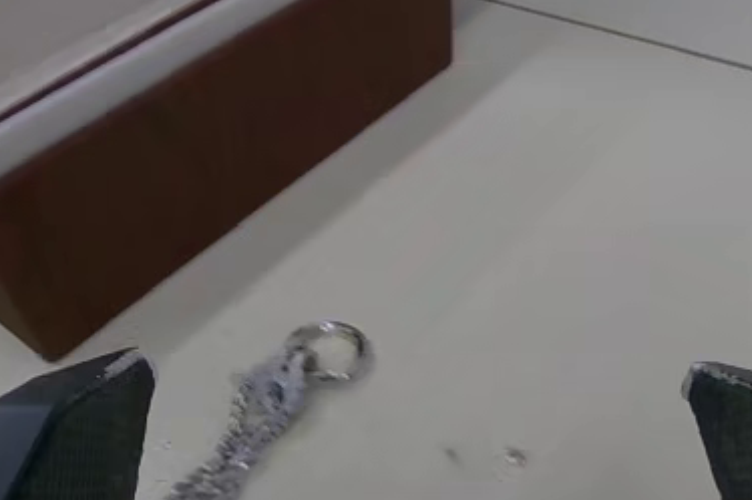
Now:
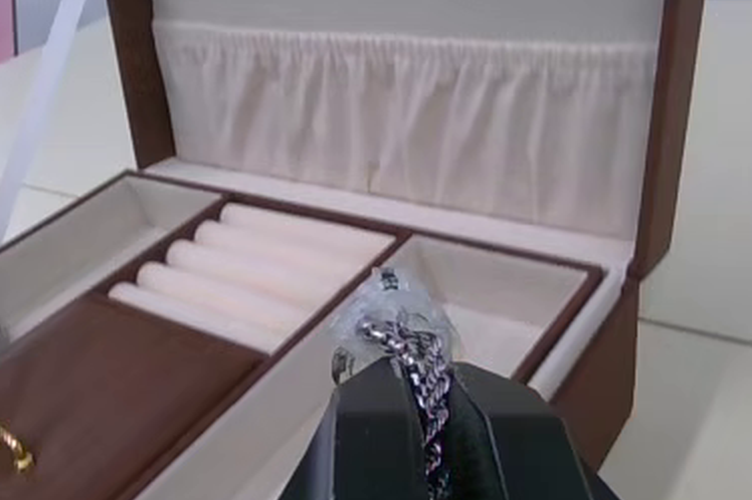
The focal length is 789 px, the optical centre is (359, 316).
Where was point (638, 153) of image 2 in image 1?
out of view
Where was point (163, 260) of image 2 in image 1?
out of view
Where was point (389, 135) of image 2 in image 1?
out of view
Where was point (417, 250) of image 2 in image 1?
out of view
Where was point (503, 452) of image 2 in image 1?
on the gripper
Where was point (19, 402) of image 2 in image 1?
out of view
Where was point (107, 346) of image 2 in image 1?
out of view
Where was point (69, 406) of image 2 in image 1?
out of view
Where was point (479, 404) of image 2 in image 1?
on the gripper
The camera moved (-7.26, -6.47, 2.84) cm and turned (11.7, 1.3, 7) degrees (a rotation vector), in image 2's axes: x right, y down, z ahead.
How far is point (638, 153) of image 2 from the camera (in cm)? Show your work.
In image 1: out of view, so can't triangulate
Depth by eye ≈ 23.7 cm
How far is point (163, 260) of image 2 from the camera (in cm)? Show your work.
In image 1: out of view, so can't triangulate
Depth by eye ≈ 28.1 cm
